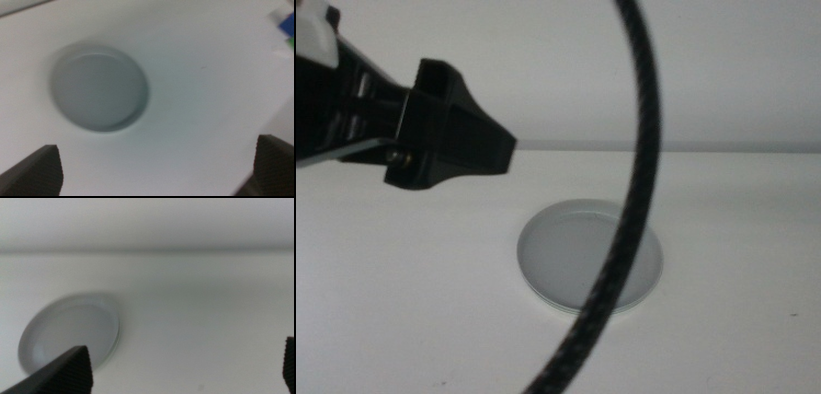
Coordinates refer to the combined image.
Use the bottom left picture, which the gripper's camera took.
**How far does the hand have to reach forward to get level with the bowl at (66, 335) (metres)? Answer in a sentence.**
The gripper's remaining advance to be level with the bowl at (66, 335) is 0.341 metres.

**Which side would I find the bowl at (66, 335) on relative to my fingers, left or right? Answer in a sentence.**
To grasp the bowl at (66, 335), the jaws have to slide left.

